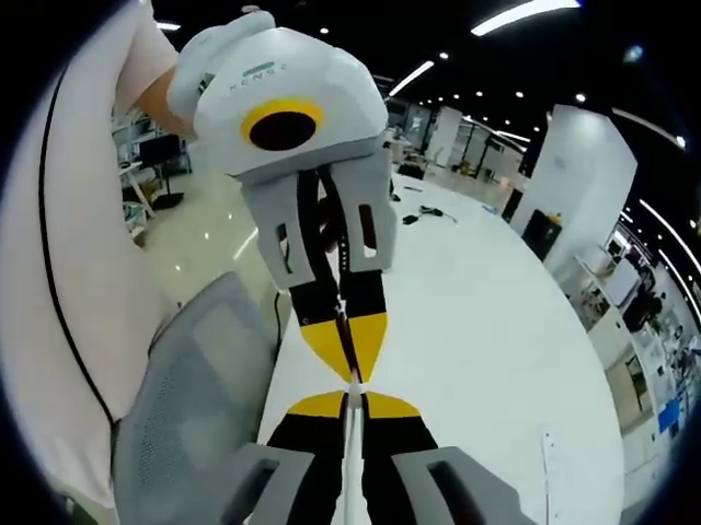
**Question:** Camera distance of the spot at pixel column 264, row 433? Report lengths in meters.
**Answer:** around 0.27 meters

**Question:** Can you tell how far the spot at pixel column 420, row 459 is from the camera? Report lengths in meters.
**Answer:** around 0.05 meters

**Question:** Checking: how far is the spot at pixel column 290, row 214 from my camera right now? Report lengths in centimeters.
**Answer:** around 11 centimeters

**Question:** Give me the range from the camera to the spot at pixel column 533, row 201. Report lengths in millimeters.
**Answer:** around 2235 millimeters

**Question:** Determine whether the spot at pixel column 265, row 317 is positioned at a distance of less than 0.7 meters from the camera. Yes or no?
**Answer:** yes

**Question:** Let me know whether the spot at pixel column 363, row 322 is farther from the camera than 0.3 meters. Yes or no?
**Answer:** no

